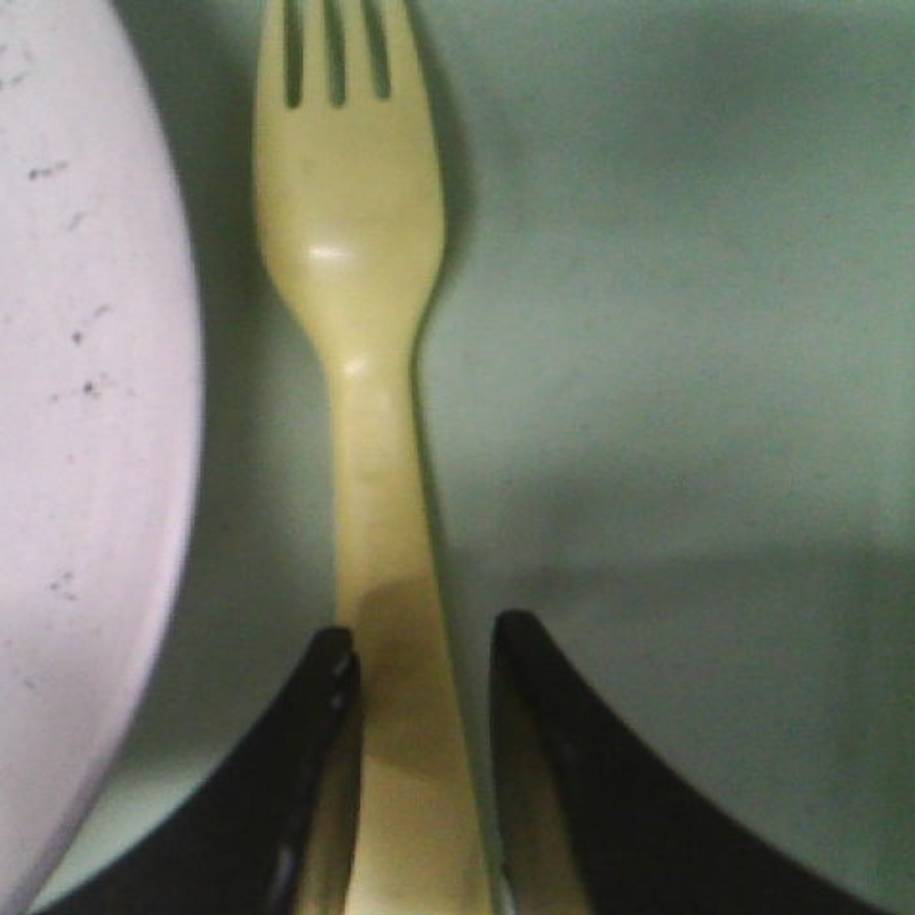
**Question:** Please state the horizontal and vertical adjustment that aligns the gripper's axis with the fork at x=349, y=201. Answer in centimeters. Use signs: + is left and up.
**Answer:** [1.2, 5.6]

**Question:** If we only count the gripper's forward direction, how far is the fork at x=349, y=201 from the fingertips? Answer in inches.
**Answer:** 1.2

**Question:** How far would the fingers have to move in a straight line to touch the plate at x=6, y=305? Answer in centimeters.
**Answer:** 8.0

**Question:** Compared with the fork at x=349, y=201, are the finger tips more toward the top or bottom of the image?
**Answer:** bottom

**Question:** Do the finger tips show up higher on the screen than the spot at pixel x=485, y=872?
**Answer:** yes

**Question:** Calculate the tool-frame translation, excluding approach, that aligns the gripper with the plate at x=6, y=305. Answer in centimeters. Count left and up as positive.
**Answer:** [6.1, 4.1]

